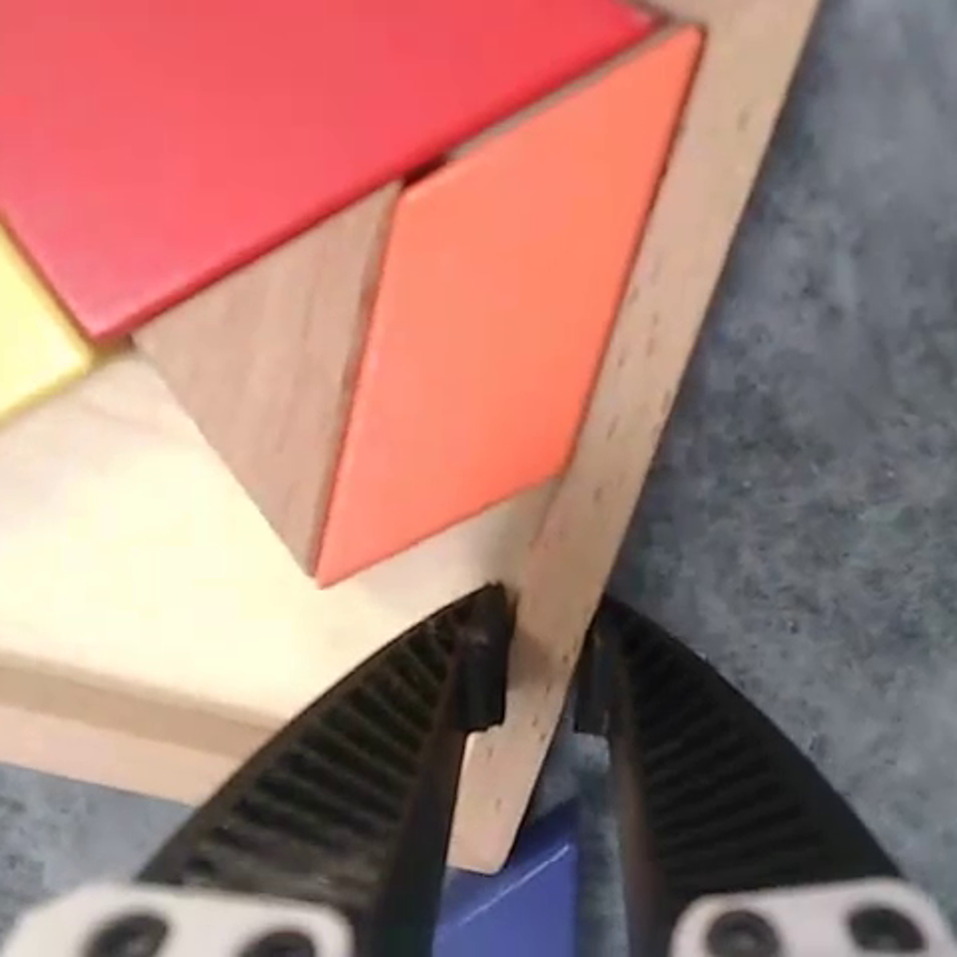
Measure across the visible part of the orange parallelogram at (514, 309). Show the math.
Physical size ≈ 2.5 cm
Opposite edges: (383, 266), (606, 339)
Size in the image = √((606 − 383)² + (339 − 266)²) = 235 px
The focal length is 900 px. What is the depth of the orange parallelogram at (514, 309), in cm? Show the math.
Depth = focal length × physical size / size in the image = 900 × 2.5 / 235 = 9.6 cm
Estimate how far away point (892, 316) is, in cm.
10.5
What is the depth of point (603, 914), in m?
0.139
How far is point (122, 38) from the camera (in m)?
0.086
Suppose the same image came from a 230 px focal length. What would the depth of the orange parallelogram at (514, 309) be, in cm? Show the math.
Depth = focal length × physical size / size in the image = 230 × 2.5 / 235 = 2.4 cm
